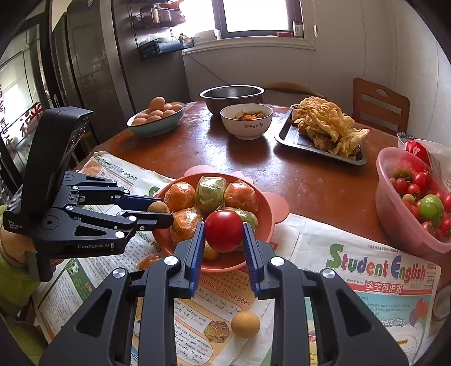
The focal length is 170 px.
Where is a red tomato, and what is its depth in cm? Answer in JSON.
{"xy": [223, 230], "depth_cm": 11.0}
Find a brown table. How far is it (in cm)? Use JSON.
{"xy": [310, 180], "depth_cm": 25.6}
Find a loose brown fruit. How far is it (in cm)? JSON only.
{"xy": [245, 324], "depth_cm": 11.0}
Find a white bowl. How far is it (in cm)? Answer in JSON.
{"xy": [245, 126], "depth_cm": 31.8}
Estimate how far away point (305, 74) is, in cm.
84.1
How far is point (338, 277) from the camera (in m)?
0.060
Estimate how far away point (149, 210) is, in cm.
18.0
